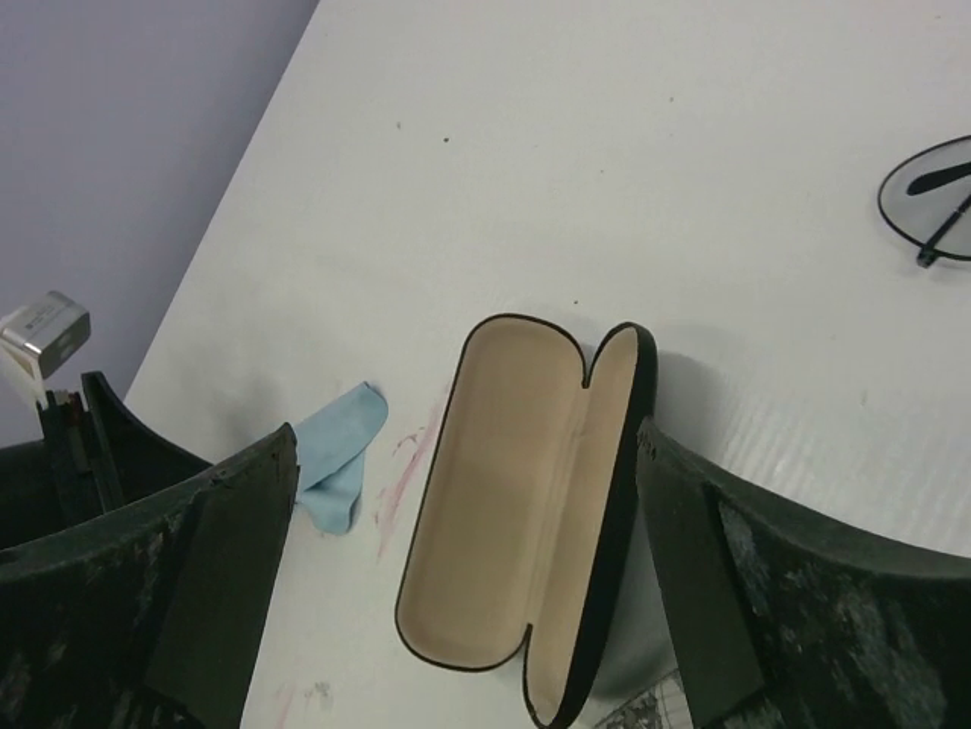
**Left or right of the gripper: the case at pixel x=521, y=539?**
right

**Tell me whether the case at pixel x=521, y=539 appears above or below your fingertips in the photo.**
below

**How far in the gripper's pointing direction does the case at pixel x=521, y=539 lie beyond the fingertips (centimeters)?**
3.9 cm

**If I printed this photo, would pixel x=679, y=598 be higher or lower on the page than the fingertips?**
lower

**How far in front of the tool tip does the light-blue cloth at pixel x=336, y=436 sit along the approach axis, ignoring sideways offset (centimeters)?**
13.2 cm

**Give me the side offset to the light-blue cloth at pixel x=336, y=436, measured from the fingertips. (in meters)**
left by 0.092 m

